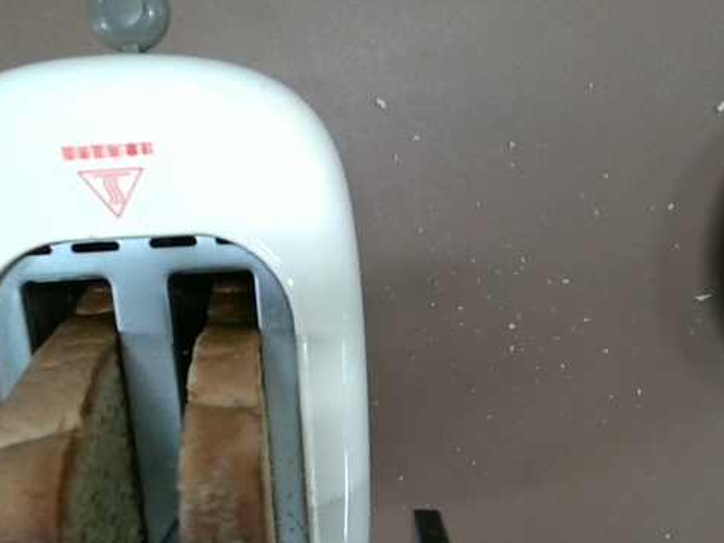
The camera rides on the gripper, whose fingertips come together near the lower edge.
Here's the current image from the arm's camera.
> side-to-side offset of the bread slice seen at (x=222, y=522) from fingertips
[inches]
left by 0.6 in
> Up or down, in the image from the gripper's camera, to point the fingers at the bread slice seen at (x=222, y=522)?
up
